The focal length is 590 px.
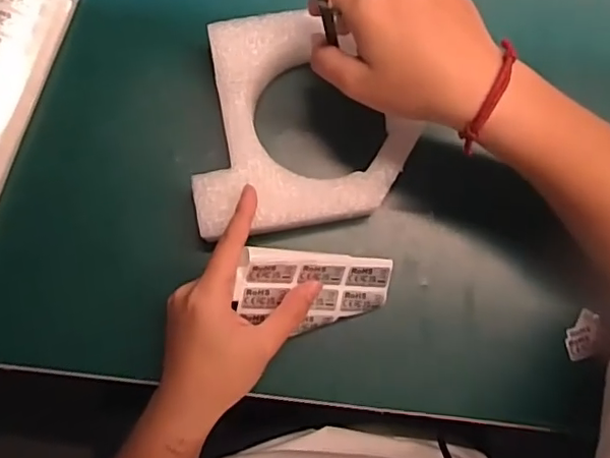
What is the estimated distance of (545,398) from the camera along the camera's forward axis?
0.418 m

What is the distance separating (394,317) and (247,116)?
0.179 meters

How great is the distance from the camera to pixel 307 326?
0.399m

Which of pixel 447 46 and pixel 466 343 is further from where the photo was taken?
pixel 466 343

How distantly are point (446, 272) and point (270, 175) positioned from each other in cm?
14.7

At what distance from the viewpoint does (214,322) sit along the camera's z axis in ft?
1.159

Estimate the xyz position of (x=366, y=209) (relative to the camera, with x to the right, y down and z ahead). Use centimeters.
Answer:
(4.2, -1.3, 39.8)

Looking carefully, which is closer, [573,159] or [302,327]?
[573,159]

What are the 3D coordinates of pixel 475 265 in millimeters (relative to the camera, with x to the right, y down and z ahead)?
(125, 27, 431)

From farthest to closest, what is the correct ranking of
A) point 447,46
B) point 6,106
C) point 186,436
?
point 6,106 > point 186,436 > point 447,46

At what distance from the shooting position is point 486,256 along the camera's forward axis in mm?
435

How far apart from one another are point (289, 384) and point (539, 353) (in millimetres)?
181

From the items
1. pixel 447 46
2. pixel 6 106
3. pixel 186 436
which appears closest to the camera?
pixel 447 46

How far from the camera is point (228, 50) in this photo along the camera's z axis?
407mm

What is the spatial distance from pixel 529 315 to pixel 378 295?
113 mm

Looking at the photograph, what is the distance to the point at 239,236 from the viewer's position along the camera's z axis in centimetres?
37.4

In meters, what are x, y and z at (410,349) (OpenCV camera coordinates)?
(0.077, 0.089, 0.431)

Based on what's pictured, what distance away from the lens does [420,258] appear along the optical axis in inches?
16.92

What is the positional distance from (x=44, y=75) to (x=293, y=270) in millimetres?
240

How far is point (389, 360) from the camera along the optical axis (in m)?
0.431

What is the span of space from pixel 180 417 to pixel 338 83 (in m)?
0.227

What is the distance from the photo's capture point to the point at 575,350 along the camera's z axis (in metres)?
0.422

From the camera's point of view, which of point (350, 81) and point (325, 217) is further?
point (325, 217)
